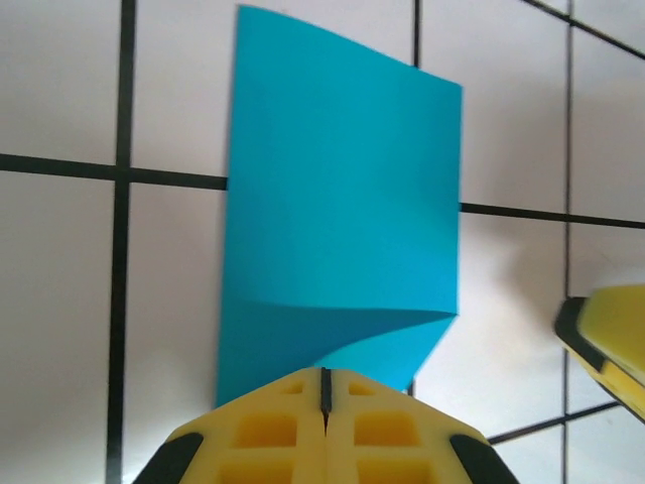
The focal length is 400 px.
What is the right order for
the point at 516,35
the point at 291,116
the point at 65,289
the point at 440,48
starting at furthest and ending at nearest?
the point at 516,35, the point at 440,48, the point at 291,116, the point at 65,289

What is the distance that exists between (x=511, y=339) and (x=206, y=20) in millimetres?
172

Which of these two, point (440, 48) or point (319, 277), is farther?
point (440, 48)

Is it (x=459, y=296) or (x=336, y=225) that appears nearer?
(x=336, y=225)

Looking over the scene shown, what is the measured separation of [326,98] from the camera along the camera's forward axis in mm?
133

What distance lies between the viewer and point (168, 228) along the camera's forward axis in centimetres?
11.1

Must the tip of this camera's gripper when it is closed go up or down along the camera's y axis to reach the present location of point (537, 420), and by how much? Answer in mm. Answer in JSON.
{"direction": "down", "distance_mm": 49}

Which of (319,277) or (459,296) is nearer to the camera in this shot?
(319,277)

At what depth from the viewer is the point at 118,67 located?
0.105 meters

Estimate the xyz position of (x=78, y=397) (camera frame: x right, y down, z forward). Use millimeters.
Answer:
(-62, 39, 100)

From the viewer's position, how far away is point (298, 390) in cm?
8.1

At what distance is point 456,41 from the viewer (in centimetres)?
16.2

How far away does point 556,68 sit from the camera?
19.5 cm

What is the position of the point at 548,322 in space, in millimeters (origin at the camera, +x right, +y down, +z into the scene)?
(110, 37, 190)

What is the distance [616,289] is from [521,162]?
88 mm

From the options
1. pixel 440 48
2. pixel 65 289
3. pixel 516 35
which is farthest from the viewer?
pixel 516 35

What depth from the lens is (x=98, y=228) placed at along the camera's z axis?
0.103m

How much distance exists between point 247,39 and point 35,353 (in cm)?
10.4

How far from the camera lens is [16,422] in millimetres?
94

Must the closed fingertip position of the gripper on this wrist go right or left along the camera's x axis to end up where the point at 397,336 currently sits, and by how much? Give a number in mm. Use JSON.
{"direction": "right", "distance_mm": 27}

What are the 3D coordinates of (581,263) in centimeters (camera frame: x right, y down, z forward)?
(13.4, 1.0, 20.3)

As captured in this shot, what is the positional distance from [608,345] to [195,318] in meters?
0.113

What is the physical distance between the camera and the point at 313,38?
0.132 m

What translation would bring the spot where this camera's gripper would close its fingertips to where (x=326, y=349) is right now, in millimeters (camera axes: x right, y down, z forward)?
(0, 1, 39)

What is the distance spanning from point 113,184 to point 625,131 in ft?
0.862

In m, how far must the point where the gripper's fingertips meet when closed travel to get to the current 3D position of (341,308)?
0.044

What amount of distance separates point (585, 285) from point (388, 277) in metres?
0.128
